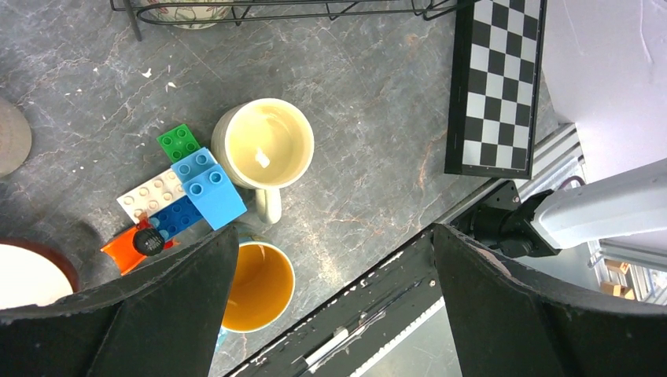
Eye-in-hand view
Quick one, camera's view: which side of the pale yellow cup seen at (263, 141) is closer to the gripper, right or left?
right

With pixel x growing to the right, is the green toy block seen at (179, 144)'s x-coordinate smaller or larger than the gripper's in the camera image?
smaller

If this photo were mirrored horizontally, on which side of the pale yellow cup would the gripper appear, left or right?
left

